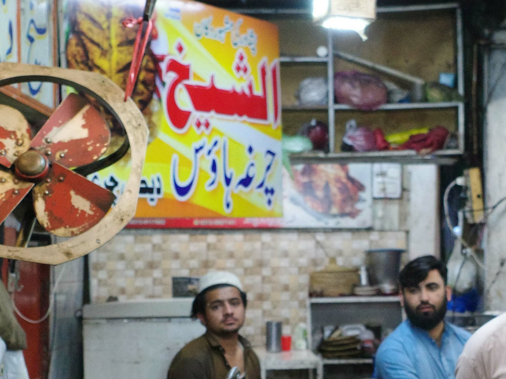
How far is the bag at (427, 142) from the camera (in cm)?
506.0
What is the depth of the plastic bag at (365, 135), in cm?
506.0
